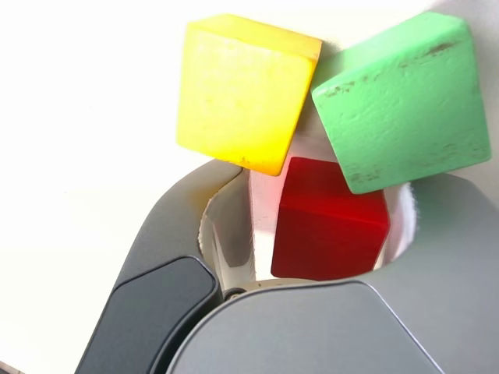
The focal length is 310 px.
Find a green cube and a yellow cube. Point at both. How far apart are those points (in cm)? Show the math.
Green cube: at (398, 97), depth ≈ 7.9 cm
Yellow cube: at (248, 69), depth ≈ 8.8 cm
Gap across the image ≈ 4.1 cm
Depth gap = 8.8 - 7.9 = 0.9 cm
Distance = √(gap across the image² + depth gap²) = √(4.1² + 0.9²) = 4.2 cm
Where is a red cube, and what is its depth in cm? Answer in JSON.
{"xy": [331, 231], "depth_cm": 10.7}
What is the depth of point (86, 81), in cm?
14.9
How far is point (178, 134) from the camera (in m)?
0.106
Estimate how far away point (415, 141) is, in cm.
8.3
